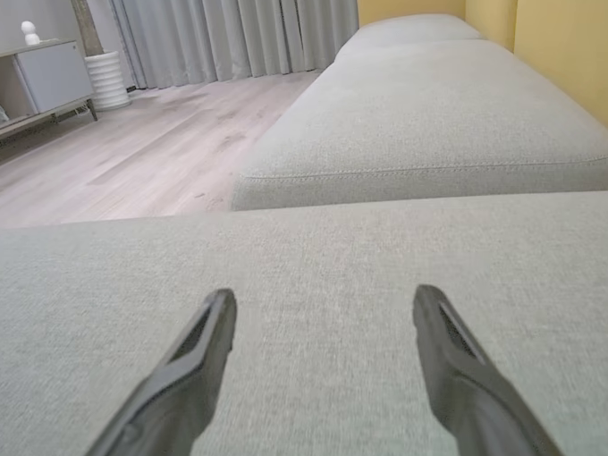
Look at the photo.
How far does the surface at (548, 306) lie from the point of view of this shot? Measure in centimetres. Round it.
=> About 23 centimetres.
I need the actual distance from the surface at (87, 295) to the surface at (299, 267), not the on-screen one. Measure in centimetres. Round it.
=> Roughly 15 centimetres in a straight line.
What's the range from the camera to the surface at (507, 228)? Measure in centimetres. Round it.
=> It's roughly 32 centimetres from the lens.
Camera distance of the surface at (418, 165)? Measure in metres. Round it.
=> The depth is 0.58 metres.
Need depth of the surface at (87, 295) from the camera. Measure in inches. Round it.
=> Close to 12 inches.
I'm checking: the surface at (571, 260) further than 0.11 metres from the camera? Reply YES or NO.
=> YES
